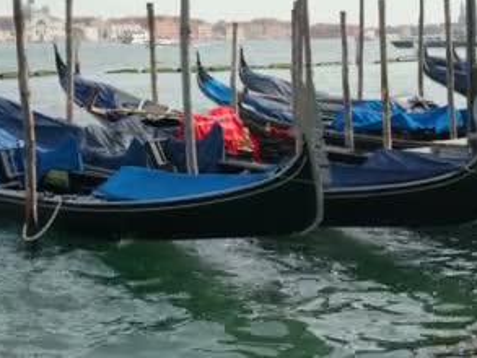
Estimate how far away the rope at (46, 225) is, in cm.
715.2
